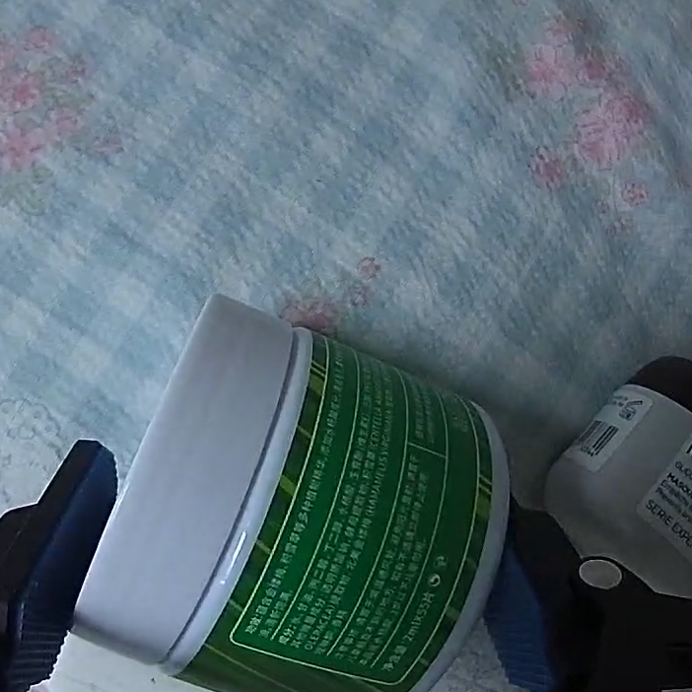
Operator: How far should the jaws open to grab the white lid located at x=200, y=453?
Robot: 1.4 cm
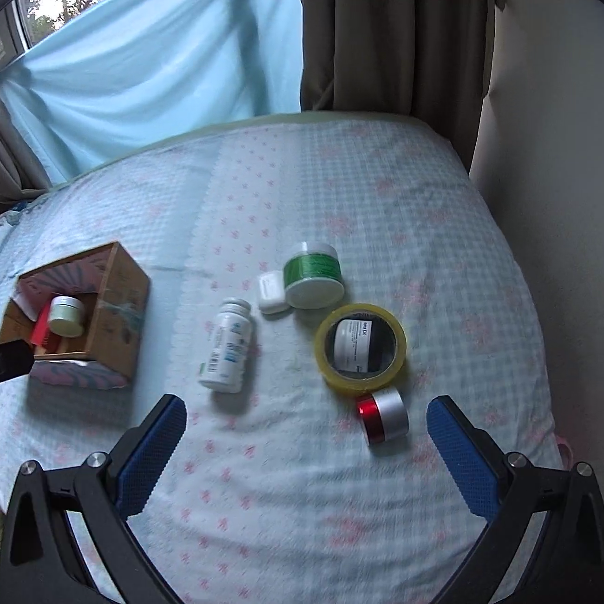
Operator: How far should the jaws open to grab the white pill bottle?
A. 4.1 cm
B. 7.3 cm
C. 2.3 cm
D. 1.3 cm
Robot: A
